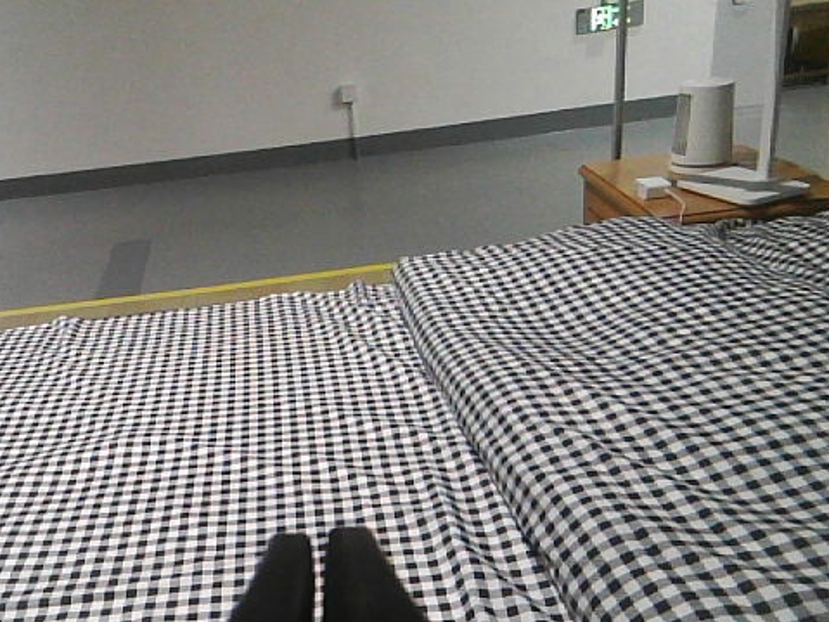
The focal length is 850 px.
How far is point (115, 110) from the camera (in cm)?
441.4
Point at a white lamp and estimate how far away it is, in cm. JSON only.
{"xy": [741, 186], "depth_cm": 170.9}
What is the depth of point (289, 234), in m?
3.472
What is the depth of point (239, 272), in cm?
314.1
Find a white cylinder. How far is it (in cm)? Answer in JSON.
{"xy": [706, 101], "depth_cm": 179.6}
